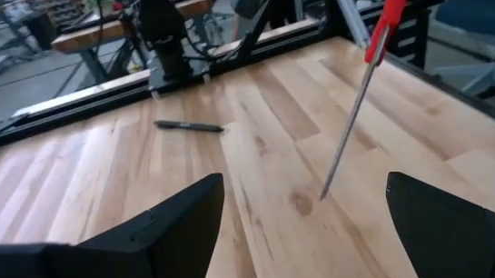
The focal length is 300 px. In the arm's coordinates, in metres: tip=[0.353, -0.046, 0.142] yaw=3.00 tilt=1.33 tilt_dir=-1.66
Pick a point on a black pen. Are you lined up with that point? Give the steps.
Black pen: pixel (167, 124)
Spot straight below the gripper: below the image
Offset right in the image ≈ -0.238 m
Offset up in the image ≈ 0.338 m
Image right, in the arm's axes = (cos(yaw), sin(yaw)) = (cos(3.00), sin(3.00)) = (-0.990, 0.141)
Image up, in the arm's axes = (-sin(yaw), cos(yaw)) = (-0.141, -0.990)
Move = offset right × image right + offset up × image up = -0.238 × (-0.990, 0.141) + 0.338 × (-0.141, -0.990) = (0.188, -0.368) m
Target = tip + move = (0.353, -0.046) + (0.188, -0.368) = (0.541, -0.414) m
Distance to move = √(0.188² + (-0.368)²) = 0.413 m
Lined up (within 0.02 m)? 0.413 ≥ 0.02, so no
